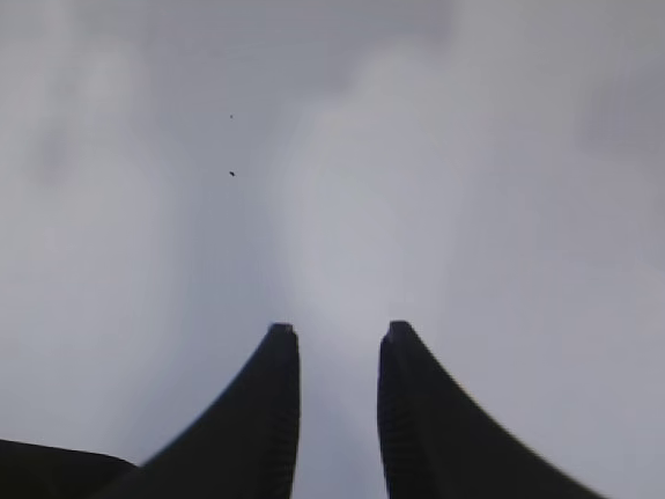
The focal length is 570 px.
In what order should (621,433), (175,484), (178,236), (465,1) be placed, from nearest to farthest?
(175,484)
(465,1)
(178,236)
(621,433)

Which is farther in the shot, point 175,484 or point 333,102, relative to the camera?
point 333,102

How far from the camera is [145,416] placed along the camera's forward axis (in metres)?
0.302

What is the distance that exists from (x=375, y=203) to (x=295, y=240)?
0.141ft

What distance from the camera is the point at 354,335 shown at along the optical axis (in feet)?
0.955

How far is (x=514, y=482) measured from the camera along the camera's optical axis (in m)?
0.067

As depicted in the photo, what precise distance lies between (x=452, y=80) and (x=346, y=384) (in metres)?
0.161

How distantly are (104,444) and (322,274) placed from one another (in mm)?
145

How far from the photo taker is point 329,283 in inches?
11.17

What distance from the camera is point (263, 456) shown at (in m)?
0.074

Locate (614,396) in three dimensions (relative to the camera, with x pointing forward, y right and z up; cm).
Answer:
(30.2, 14.8, -7.7)

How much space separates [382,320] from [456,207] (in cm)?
6.8

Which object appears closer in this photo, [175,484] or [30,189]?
[175,484]

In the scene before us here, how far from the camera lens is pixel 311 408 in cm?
30.2

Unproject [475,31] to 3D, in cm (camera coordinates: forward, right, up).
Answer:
(25.3, 6.5, 9.9)

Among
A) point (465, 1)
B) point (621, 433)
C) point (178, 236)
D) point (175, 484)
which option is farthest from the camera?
point (621, 433)

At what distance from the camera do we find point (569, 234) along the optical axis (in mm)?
279

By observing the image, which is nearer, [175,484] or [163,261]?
[175,484]

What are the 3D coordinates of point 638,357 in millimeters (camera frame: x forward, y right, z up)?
(296, 158, -55)

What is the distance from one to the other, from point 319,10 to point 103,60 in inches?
3.92

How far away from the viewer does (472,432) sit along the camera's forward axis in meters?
0.079

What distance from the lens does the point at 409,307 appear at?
288 mm

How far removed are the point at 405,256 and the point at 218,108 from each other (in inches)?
4.49
